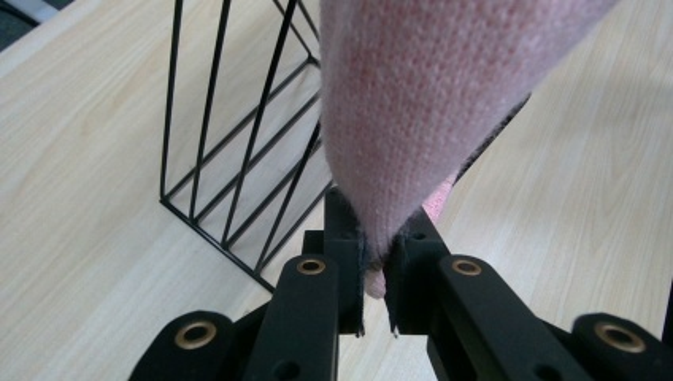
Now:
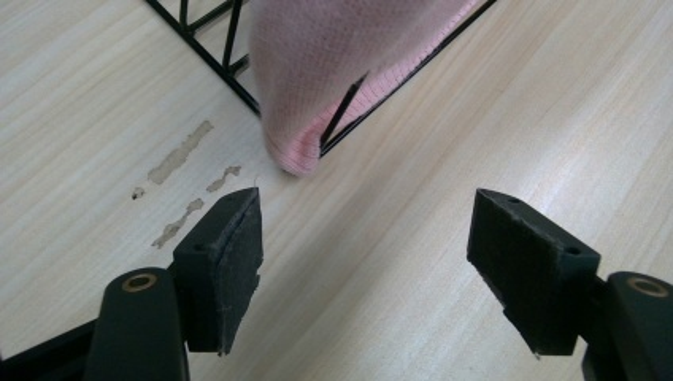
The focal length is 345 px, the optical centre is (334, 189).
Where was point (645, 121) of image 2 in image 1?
[531, 254]
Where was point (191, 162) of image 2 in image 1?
hidden
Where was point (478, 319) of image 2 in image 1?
out of view
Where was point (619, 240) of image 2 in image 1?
hidden
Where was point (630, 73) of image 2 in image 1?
[517, 221]
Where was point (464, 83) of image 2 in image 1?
hidden
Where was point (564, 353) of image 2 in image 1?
on the gripper
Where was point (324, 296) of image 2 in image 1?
out of view
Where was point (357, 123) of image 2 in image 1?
hidden
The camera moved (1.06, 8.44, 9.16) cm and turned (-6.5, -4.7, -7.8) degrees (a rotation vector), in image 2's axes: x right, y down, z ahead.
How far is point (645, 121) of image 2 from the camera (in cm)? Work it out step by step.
Match in image 1: (531, 254)
Lens distortion: small
Without the rotation = (531, 254) rotated by (6.5, 4.7, 7.8) degrees = (557, 245)
Parallax in y = 245 - 121 = 124 px
Pixels from centre = 245 - 189 = 56 px
Depth = (focal length * move down - pixels from centre * move ahead) / parallax = (345 * 8.44 - 56 * 9.16) / 124 = (2911.8 - 512.96) / 124 = 2398.84 / 124 = 19.3 cm
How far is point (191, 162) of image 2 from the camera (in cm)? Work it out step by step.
Match in image 1: hidden, so can't triangulate
Depth by eye: about 16.3 cm
